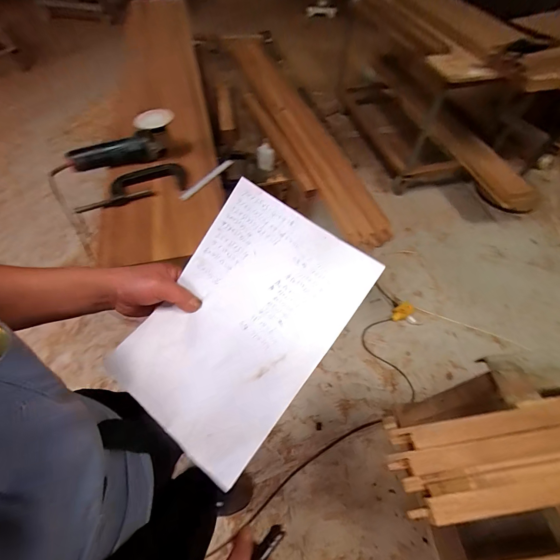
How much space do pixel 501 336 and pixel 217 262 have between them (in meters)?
1.578

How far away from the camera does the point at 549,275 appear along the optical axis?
1659 millimetres

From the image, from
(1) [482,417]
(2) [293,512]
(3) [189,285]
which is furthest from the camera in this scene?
(2) [293,512]

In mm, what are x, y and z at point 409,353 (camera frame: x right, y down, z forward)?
(610, 348, 1399)

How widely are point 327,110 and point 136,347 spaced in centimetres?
235.8

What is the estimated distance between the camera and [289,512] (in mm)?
1077

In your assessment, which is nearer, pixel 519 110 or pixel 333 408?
pixel 333 408

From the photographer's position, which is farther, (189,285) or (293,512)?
(293,512)

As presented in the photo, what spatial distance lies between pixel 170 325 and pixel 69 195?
161.5cm

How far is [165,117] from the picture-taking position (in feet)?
2.418

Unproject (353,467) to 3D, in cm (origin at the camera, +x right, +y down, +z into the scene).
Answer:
(28.9, 73.1, 116.0)

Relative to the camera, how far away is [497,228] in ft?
5.996

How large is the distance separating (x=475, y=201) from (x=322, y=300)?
2.014m

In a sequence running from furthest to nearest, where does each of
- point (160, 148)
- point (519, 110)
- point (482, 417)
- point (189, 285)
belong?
point (519, 110)
point (160, 148)
point (482, 417)
point (189, 285)

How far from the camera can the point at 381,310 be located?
4.935 ft

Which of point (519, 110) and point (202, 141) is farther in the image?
point (519, 110)

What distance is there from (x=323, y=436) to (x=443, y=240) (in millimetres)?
1332

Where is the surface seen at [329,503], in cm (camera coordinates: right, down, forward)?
(18.2, 82.6, 109.9)

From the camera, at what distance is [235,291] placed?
38.1 centimetres

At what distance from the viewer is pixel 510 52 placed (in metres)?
1.224

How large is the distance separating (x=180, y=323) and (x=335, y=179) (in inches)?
33.45

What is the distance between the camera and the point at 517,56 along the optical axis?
1.227m

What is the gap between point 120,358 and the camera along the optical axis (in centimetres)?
35.7
